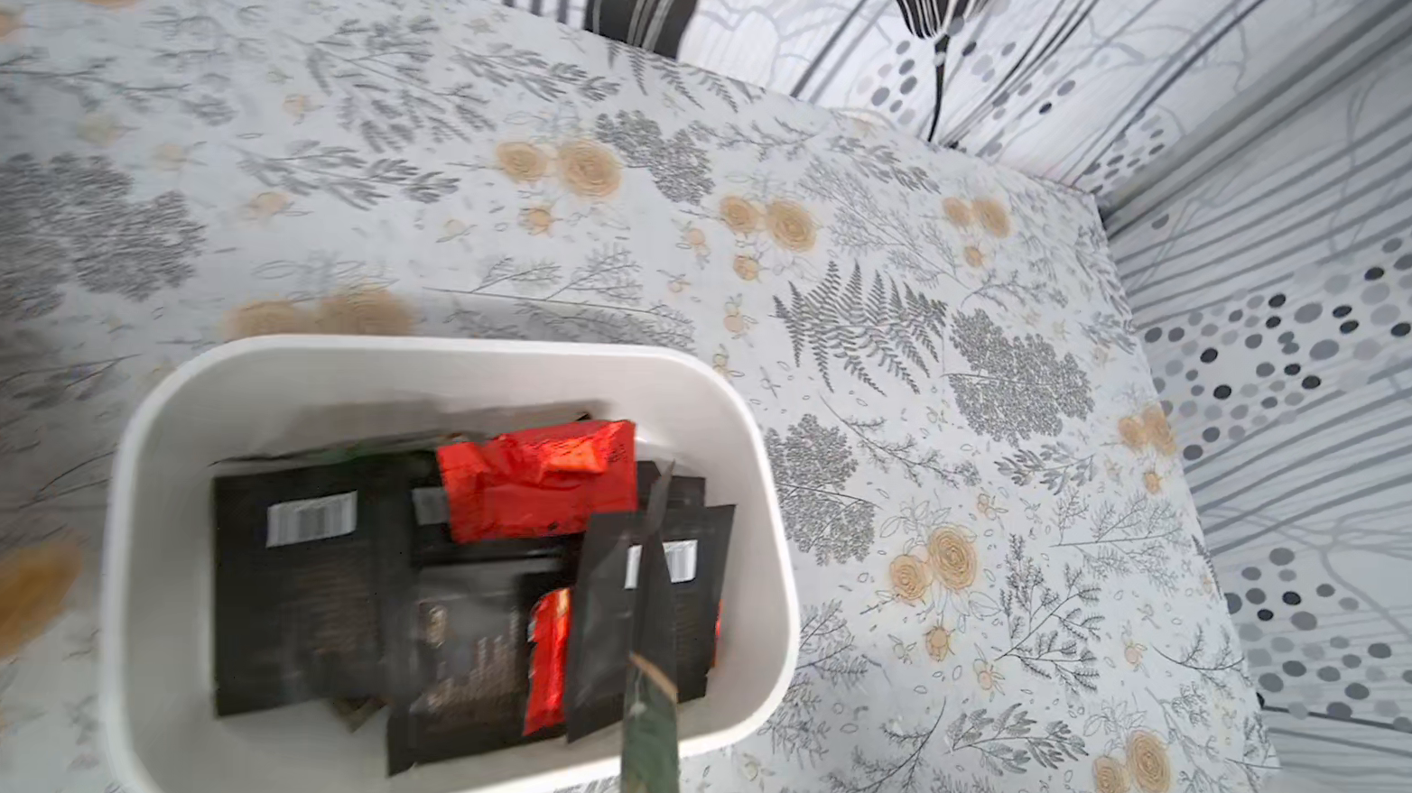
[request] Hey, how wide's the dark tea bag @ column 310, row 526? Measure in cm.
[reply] That'd be about 8 cm.
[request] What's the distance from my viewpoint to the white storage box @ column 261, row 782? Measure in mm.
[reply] Roughly 221 mm from the viewpoint.
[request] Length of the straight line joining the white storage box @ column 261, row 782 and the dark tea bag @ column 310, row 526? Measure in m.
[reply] Around 0.09 m.
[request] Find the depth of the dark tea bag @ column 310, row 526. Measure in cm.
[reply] The dark tea bag @ column 310, row 526 sits about 24 cm away.
